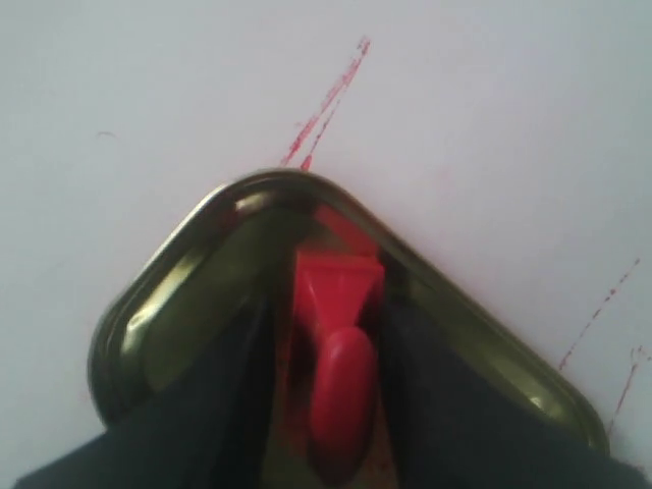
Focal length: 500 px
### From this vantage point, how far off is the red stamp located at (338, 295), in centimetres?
10.8 centimetres

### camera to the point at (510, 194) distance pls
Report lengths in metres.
0.133 metres

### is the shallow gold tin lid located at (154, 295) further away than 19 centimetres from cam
no

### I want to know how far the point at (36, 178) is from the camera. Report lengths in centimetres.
12.5 centimetres

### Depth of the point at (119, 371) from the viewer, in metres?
0.129 metres

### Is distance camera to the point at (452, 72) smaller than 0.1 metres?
no

